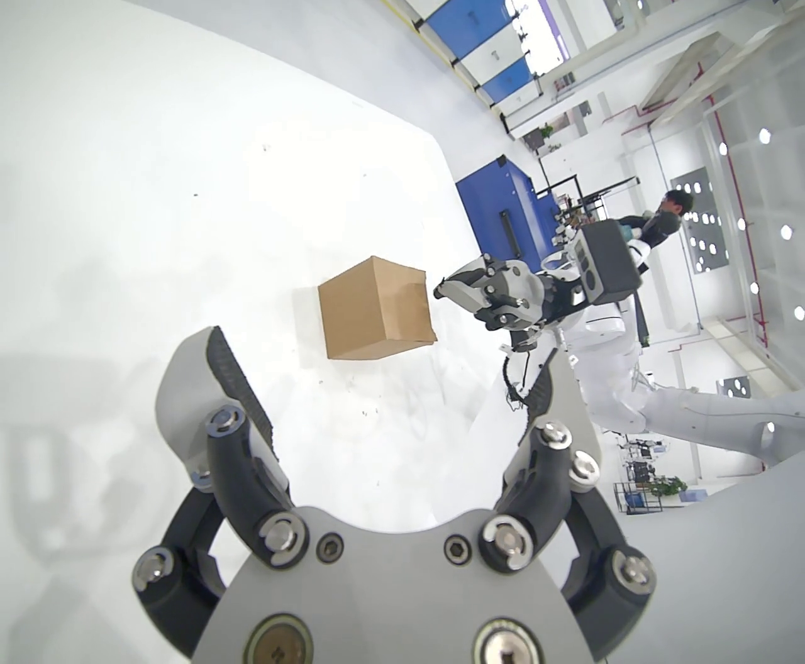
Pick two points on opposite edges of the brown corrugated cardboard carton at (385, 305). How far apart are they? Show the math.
Actual size ~ 10.9 cm
Endpoints: (322, 316), (427, 298)
Size in pixels = sqrt((427 - 322)**2 + (316 - 298)**2) = 107 px
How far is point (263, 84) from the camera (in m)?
0.327
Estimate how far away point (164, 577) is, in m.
0.061
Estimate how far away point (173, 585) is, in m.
0.060
